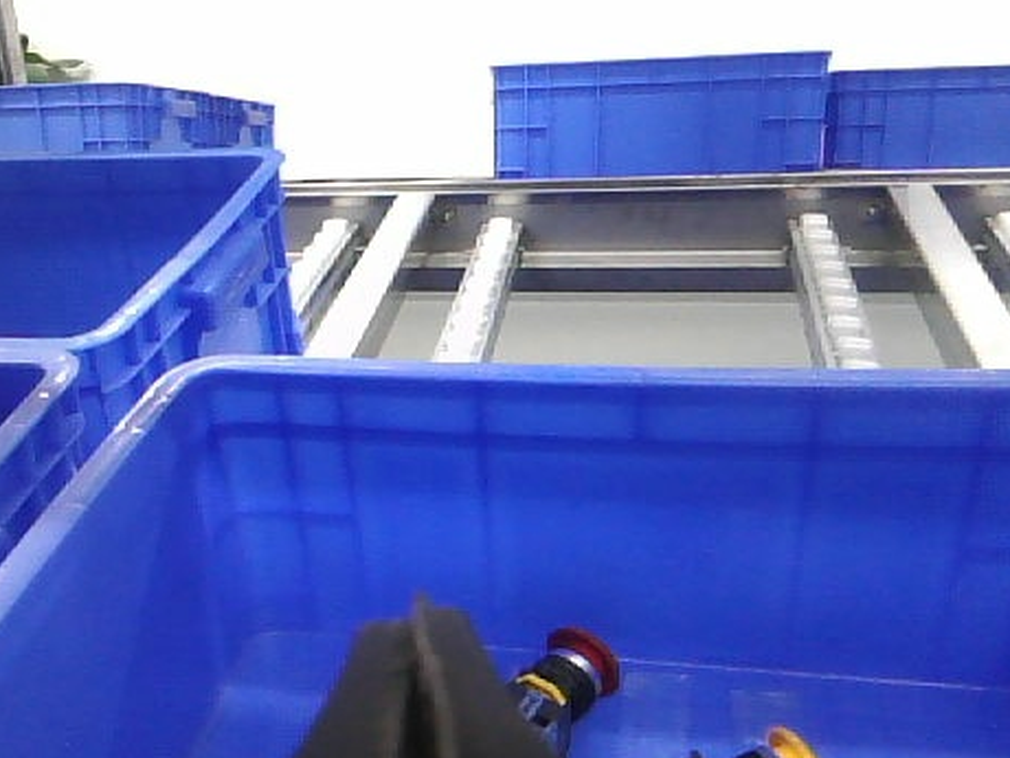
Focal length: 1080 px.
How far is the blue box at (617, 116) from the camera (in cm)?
137.1
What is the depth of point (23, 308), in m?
0.897
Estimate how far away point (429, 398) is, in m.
0.478
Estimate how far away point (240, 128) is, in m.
1.910
